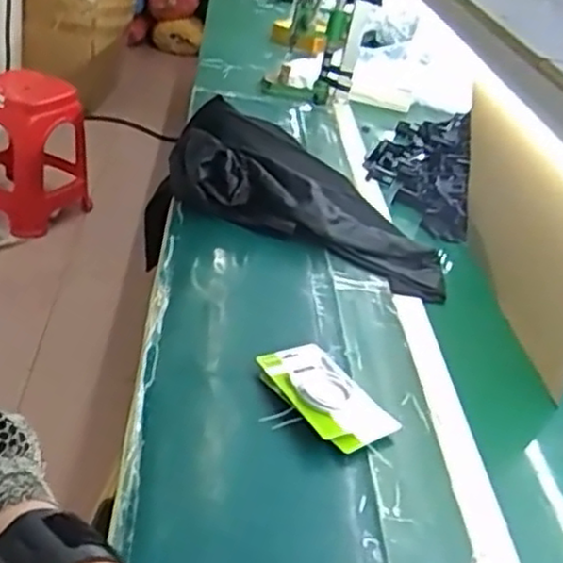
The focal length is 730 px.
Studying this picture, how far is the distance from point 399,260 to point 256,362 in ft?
1.347

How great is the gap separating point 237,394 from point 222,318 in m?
0.168

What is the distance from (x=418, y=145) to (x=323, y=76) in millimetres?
444

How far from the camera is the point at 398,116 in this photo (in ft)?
6.607

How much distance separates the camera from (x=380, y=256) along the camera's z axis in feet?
4.311

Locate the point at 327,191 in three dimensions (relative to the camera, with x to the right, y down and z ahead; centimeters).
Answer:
(8.8, -17.1, 138.7)

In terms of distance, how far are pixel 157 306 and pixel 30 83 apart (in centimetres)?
158.2

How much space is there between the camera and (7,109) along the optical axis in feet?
7.714

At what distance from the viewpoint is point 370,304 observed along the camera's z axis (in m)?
1.208

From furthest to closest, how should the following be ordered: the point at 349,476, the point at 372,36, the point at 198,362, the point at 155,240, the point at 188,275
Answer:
the point at 372,36 > the point at 155,240 > the point at 188,275 > the point at 198,362 > the point at 349,476

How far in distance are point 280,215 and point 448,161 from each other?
0.466 meters

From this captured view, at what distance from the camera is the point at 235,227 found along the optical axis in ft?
4.454

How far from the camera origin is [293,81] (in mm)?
2144

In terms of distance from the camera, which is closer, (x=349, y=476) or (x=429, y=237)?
(x=349, y=476)

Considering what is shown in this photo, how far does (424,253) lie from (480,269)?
0.157m

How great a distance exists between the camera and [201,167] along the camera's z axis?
133.0cm

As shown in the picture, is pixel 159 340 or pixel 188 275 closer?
pixel 159 340

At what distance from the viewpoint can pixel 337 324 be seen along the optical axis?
1160 millimetres

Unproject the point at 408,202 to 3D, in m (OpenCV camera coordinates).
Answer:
(0.273, -0.170, 1.569)

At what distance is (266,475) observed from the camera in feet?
2.969

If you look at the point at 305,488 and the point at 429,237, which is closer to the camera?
the point at 305,488

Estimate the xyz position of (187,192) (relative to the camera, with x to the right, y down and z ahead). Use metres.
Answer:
(-0.179, -0.169, 1.371)

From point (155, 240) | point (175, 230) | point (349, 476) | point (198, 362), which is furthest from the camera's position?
point (155, 240)
